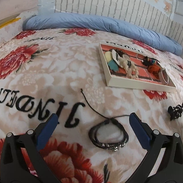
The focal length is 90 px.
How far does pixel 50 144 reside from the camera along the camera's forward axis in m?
0.116

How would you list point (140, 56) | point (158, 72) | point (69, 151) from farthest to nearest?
point (140, 56), point (158, 72), point (69, 151)

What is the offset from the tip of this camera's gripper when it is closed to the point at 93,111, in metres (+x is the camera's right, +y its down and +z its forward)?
(0.002, 0.009, 0.041)

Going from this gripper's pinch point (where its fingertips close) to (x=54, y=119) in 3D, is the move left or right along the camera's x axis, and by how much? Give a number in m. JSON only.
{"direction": "left", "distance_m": 0.049}

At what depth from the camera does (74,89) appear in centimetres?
19.9

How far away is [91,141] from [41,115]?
10.8cm

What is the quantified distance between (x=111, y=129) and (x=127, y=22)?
108.2 cm

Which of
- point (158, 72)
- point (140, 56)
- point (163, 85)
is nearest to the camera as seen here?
point (163, 85)

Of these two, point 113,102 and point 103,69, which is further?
point 103,69

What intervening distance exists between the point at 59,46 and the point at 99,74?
9.59 inches

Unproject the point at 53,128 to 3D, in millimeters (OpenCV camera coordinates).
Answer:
(-47, 46, 94)

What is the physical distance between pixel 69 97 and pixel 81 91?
0.030 m

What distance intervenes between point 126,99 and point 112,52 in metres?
0.152

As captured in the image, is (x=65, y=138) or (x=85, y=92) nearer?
(x=65, y=138)

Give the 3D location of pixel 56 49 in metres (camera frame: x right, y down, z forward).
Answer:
(-0.150, -0.179, 0.317)

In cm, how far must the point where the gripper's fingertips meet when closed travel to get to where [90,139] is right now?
4.9

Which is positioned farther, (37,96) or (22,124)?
(37,96)

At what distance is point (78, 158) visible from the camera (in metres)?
0.108

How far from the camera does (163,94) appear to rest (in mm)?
245

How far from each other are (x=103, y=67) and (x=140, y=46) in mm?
517

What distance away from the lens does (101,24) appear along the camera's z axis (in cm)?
61.8

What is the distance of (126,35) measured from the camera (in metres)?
0.665

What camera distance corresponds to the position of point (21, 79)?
0.193 metres

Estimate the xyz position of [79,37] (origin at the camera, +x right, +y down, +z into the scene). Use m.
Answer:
(-0.074, -0.330, 0.452)

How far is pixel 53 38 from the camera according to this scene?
40.8cm

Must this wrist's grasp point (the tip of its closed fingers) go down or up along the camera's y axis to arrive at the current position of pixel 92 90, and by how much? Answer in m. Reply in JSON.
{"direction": "up", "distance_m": 0.034}

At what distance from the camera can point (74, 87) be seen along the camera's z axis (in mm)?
203
